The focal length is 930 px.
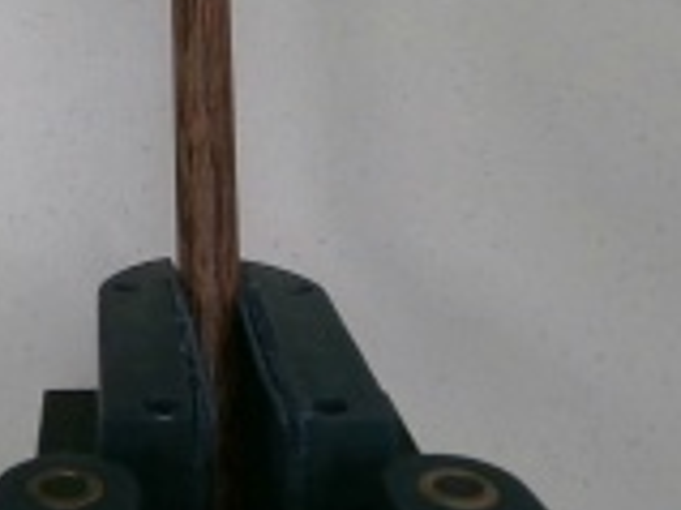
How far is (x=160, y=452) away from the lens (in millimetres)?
70

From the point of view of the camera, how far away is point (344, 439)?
7.4cm

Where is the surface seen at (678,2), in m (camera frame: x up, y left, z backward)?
(0.040, -0.052, -0.167)

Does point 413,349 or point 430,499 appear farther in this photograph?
point 413,349

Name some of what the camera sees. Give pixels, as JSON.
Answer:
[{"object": "thin brown chopstick", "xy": [203, 92]}]

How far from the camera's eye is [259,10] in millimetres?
151

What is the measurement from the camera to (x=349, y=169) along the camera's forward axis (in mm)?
148

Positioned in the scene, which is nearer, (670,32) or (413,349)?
(413,349)

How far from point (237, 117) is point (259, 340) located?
0.220 feet

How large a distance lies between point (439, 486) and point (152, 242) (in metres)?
0.079

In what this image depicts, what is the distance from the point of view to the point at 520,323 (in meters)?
0.148

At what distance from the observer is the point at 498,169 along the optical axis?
0.504 feet

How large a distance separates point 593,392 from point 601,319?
0.011m

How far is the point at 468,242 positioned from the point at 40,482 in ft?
0.313

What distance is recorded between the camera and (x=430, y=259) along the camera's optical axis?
0.148m

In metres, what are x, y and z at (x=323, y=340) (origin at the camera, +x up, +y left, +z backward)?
(-0.008, 0.002, -0.086)

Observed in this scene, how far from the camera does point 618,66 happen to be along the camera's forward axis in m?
0.162

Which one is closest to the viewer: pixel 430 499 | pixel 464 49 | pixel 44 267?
pixel 430 499
